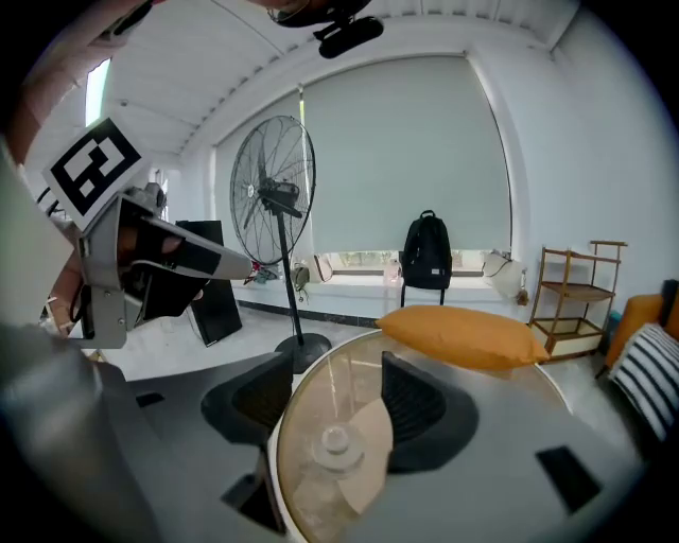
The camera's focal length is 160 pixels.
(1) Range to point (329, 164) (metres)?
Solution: 1.174 metres
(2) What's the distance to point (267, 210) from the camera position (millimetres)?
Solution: 763 millimetres
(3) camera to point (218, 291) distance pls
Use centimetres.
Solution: 110.2 centimetres
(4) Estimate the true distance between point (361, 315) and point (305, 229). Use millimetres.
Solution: 882 millimetres
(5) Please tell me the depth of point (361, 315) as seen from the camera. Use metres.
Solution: 1.215 metres
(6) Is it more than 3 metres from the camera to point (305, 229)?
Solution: no
